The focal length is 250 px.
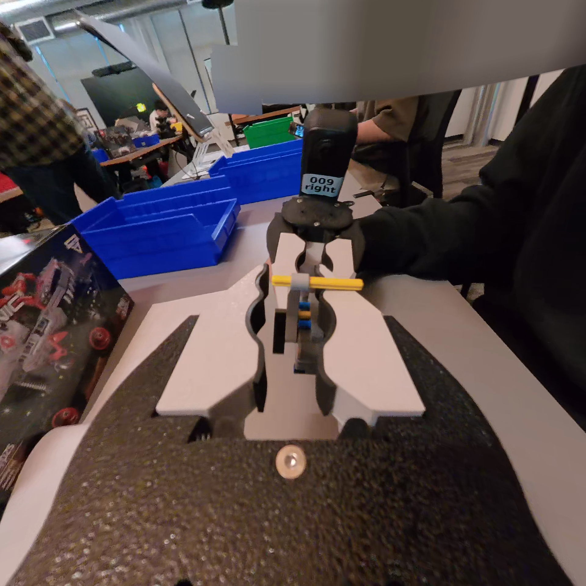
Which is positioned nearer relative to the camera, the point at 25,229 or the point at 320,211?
the point at 320,211

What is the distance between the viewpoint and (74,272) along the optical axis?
0.29 metres

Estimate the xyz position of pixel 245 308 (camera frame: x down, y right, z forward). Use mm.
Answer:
(6, -19, 98)

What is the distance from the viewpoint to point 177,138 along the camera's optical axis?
361.2 centimetres

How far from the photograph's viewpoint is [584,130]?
204 millimetres

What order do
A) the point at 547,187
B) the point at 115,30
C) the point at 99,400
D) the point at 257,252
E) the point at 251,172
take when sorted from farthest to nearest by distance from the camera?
the point at 115,30, the point at 251,172, the point at 257,252, the point at 99,400, the point at 547,187

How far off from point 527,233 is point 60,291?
512mm

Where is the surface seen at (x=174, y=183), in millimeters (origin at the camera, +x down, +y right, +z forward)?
(-481, -523, 1084)

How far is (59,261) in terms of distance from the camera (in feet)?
0.91

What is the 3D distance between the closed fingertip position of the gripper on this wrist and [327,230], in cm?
10.7

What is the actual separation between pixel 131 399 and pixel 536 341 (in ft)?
1.02

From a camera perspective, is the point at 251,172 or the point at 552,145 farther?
the point at 251,172

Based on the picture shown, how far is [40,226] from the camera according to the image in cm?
350.9

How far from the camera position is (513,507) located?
0.155ft

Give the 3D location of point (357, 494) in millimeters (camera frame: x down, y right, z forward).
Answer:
(37, 12, 45)

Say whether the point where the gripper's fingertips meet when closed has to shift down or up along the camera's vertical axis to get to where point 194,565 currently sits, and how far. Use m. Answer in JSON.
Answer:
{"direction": "down", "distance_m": 0.057}

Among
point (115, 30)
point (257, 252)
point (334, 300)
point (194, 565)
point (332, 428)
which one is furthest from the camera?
point (115, 30)

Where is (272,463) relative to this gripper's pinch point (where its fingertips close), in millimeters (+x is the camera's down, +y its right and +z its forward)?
(49, -4, -103)

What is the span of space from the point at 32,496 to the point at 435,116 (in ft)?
4.26

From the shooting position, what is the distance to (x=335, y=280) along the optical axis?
11.3 cm

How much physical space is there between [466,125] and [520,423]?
170.25 inches

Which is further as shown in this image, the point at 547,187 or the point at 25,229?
the point at 25,229

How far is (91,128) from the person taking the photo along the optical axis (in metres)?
4.17

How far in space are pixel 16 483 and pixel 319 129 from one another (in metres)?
0.36

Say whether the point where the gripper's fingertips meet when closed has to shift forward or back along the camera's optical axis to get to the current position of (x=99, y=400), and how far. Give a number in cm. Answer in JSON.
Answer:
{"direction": "forward", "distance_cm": 11.0}

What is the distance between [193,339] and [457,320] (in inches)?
10.92

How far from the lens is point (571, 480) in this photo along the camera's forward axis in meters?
0.16
